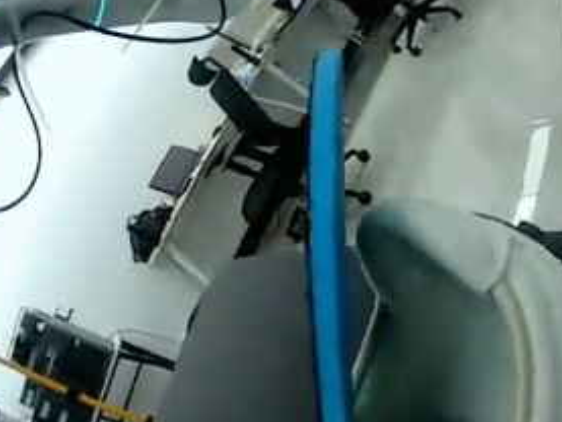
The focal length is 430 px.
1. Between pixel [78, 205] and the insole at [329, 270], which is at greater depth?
It's pixel [78, 205].
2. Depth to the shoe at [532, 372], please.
About 0.10 meters.
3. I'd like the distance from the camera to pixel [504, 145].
1.44 meters or so.
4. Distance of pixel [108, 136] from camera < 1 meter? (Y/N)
N
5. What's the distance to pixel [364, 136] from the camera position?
About 2.68 meters from the camera.
